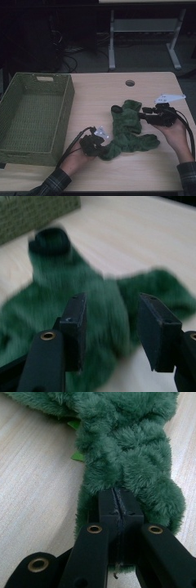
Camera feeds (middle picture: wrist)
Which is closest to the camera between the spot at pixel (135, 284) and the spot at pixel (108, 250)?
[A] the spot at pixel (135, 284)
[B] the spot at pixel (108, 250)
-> A
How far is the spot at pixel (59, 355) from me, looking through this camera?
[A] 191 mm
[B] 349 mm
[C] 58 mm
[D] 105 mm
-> C
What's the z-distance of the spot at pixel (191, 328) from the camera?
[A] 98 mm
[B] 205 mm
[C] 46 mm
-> B
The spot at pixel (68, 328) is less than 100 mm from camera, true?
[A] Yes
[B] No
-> A
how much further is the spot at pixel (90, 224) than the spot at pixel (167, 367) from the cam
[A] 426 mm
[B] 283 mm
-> B
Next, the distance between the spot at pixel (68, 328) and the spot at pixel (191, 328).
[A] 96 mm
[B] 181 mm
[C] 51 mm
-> B
